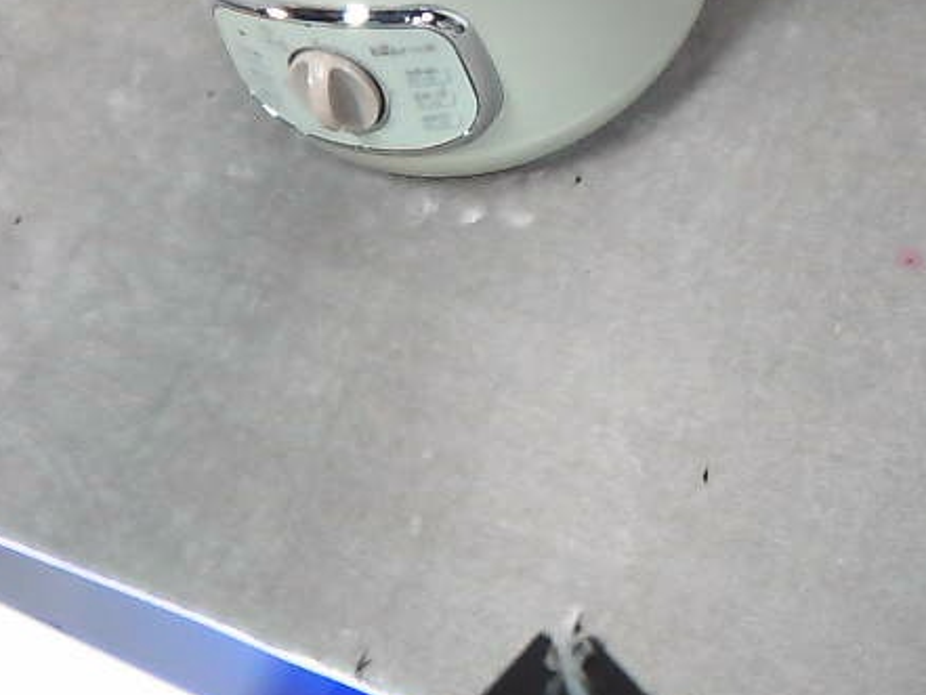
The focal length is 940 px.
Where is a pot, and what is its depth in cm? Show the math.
Position in the image: (578, 55)
Endpoints: (238, 74), (660, 74)
Apparent span = 660 − 238 = 422 px
Actual span ≈ 18.6 cm
Depth = focal length × actual span ÷ apparent span = 940 × 18.6 ÷ 422 = 41.4 cm
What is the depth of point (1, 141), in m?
0.512
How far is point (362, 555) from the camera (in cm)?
40.1
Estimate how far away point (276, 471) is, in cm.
42.1
